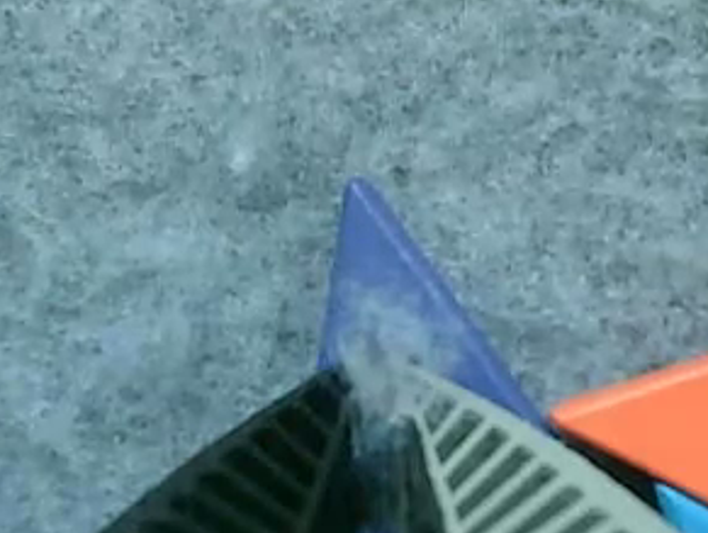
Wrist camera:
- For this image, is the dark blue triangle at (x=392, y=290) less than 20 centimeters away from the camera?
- yep
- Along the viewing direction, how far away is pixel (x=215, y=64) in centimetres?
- about 13.6 centimeters
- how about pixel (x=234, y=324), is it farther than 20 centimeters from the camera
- nope
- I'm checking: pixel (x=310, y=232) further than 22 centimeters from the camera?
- nope
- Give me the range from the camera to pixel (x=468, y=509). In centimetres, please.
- about 10.1 centimeters
